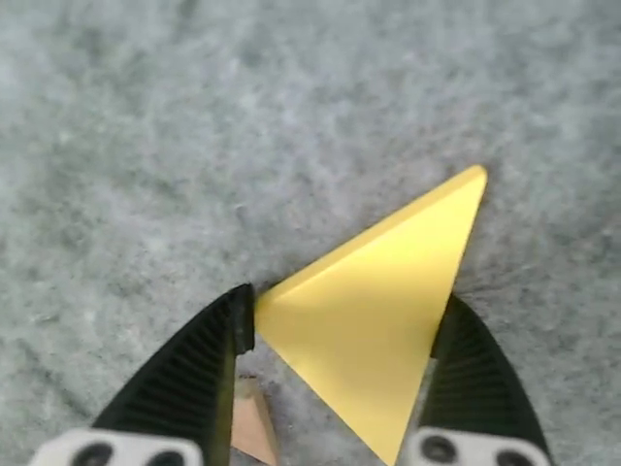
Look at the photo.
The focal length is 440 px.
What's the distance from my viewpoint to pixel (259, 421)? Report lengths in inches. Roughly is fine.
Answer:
6
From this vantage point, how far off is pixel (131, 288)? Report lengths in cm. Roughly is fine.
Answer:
12
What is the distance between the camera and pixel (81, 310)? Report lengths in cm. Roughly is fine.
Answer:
13
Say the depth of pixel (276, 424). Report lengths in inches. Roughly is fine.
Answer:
6
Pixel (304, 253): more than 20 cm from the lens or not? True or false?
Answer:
False
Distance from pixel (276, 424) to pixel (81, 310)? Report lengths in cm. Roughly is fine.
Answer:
7
